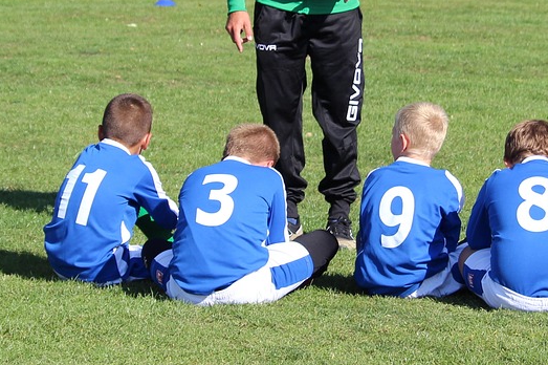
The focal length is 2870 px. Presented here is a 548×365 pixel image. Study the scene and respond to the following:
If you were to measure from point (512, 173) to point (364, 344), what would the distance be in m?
1.24

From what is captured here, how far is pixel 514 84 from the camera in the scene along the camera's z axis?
2302 centimetres

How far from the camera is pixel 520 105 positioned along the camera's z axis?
21.3 meters

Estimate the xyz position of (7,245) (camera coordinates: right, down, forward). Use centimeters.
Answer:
(-129, 31, 1393)

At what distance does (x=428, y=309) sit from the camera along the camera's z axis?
1170 centimetres

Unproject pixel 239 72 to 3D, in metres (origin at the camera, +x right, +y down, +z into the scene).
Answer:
(-0.29, -0.93, 24.28)

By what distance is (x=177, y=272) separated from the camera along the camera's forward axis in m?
11.7

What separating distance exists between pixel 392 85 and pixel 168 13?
9906 millimetres

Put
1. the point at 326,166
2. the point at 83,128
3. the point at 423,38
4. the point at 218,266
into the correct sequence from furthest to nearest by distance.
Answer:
the point at 423,38, the point at 83,128, the point at 326,166, the point at 218,266

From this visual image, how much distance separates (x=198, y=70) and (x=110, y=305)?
1289cm

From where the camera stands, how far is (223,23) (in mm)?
30429

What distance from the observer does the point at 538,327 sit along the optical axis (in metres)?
11.1

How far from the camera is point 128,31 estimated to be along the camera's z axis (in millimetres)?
29273

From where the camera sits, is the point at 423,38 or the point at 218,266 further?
the point at 423,38

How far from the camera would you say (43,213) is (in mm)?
15267

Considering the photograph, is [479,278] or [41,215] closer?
[479,278]

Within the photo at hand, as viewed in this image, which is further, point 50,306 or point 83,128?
point 83,128

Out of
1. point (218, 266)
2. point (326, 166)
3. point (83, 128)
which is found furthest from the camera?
point (83, 128)

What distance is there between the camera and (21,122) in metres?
20.3

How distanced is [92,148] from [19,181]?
13.7 ft

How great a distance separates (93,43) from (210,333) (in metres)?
17.0

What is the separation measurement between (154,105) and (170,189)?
4873 mm

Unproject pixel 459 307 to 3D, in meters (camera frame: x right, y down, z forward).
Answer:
(0.76, 0.51, 11.77)
